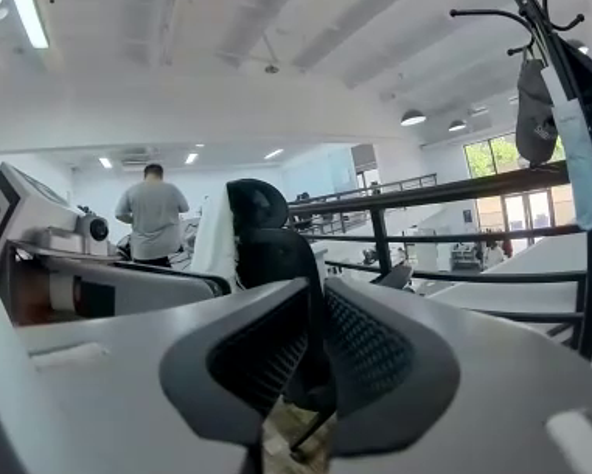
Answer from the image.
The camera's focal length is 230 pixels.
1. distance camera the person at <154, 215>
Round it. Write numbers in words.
two hundred three centimetres
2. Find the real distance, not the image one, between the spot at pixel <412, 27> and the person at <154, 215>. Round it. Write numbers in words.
four hundred forty-four centimetres
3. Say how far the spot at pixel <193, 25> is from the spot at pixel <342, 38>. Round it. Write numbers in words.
two hundred twenty-five centimetres
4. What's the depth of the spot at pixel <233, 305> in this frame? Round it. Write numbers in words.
nine centimetres
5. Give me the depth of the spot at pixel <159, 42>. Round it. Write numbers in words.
two hundred thirteen centimetres
